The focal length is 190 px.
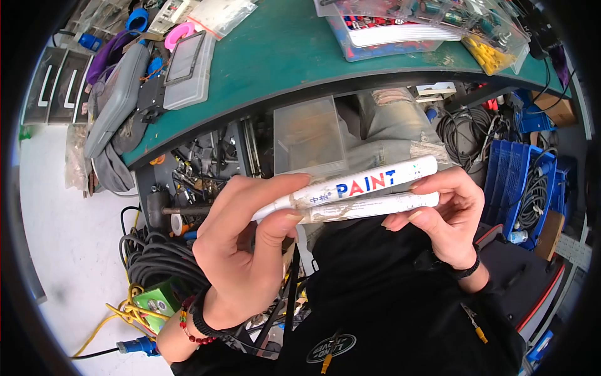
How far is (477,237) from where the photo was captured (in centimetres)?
65.5

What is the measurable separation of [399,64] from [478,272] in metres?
0.32

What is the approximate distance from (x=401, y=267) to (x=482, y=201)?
166 mm

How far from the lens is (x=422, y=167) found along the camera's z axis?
0.11 m

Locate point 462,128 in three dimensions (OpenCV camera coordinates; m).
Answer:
(0.947, -0.333, 0.850)

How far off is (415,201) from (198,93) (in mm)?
228

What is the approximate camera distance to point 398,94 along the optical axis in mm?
377

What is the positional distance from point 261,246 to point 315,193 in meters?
0.05

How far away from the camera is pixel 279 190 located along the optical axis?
0.379 ft

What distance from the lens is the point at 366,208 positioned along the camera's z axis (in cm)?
13.1

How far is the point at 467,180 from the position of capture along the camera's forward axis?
0.392 ft

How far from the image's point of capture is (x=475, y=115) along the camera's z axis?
0.71m

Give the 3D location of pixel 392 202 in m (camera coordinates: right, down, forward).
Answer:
(0.063, 0.014, 0.130)

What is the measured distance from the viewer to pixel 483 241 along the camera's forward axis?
533 millimetres

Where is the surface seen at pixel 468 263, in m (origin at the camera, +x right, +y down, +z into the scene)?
(0.196, 0.097, 0.156)

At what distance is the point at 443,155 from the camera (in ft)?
1.18

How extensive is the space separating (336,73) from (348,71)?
0.040 ft
